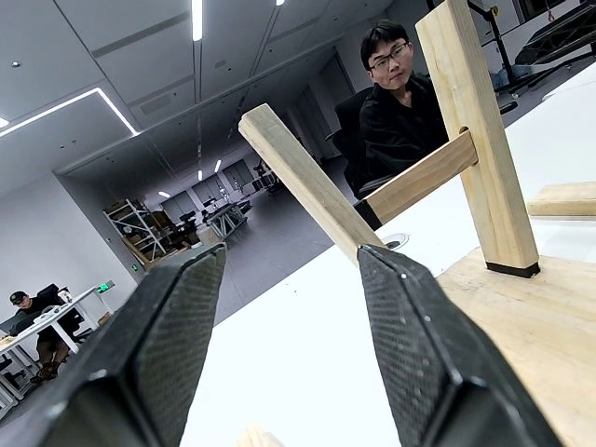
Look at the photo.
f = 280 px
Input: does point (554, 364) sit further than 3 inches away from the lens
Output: yes
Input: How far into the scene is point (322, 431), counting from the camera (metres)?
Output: From the viewpoint of this photo, point (322, 431) is 0.22 metres away.
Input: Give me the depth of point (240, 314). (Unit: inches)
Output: The camera is separated from point (240, 314) by 20 inches.
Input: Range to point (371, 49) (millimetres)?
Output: Looking through the camera, point (371, 49) is about 1184 millimetres away.
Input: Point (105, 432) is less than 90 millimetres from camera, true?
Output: yes
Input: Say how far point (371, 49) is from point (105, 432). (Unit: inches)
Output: The straight-line distance between point (371, 49) and point (105, 432) is 57 inches.
